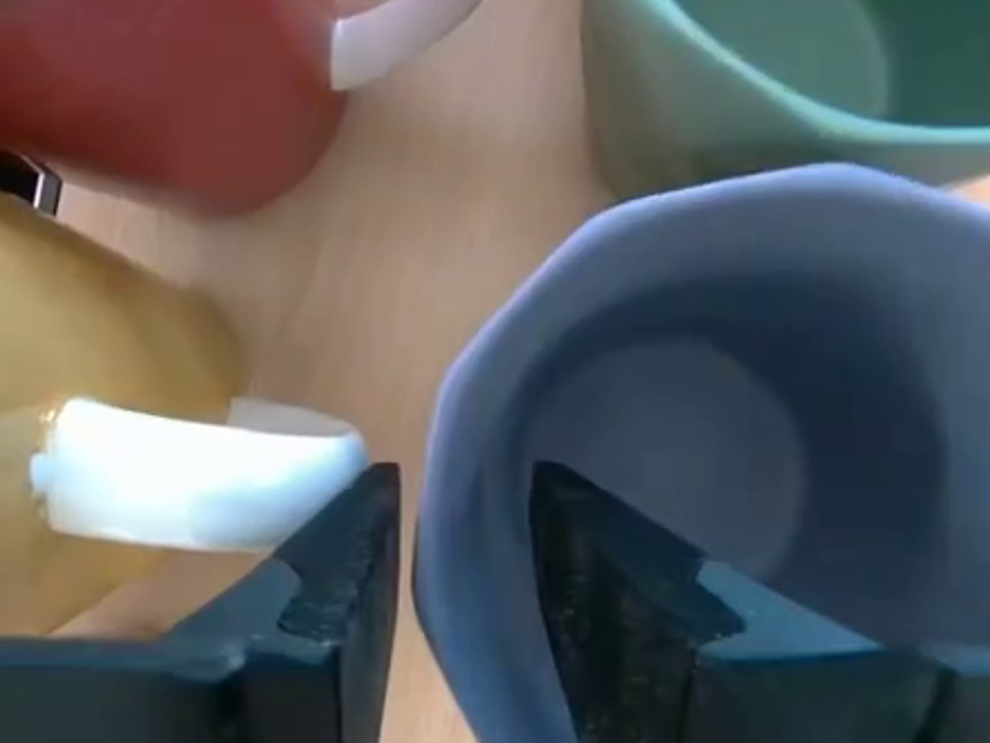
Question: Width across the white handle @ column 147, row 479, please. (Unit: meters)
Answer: Close to 0.015 m.

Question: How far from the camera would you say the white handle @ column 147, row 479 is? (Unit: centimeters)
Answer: The camera is 8.4 cm from the white handle @ column 147, row 479.

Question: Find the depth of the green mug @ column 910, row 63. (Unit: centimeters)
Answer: It's about 16.6 cm away.

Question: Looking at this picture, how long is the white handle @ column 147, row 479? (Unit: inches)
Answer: It comes to about 1.5 in.

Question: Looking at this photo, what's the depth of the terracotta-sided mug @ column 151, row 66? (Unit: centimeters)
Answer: It's 10.4 cm away.

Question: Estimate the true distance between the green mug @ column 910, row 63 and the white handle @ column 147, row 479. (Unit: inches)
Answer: Somewhere around 7.4 in.

